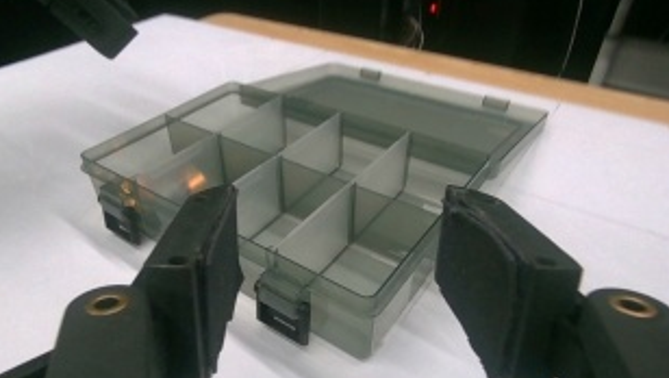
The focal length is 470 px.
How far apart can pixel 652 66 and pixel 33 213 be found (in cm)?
162.9

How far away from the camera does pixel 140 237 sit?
0.837ft

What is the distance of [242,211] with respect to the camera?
0.250m

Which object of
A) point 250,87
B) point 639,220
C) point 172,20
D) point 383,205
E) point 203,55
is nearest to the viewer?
point 383,205

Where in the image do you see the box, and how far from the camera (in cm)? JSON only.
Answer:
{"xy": [352, 326], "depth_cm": 19.1}

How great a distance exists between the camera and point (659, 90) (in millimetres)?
1443

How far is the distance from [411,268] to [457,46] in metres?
1.618

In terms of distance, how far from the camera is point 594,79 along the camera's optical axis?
150.7cm

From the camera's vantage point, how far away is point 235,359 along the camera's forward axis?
19.9 centimetres

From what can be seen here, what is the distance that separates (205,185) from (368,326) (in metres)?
0.148

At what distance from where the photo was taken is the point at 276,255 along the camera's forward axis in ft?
0.635

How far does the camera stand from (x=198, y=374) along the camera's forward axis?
0.075m

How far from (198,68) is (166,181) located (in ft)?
0.852

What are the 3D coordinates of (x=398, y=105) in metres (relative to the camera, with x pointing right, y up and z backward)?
(0.052, 0.069, -0.401)

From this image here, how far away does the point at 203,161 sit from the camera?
0.280 meters

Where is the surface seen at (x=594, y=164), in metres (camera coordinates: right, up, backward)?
(0.177, 0.017, -0.336)

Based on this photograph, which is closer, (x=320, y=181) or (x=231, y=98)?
(x=320, y=181)

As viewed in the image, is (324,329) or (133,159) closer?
(324,329)
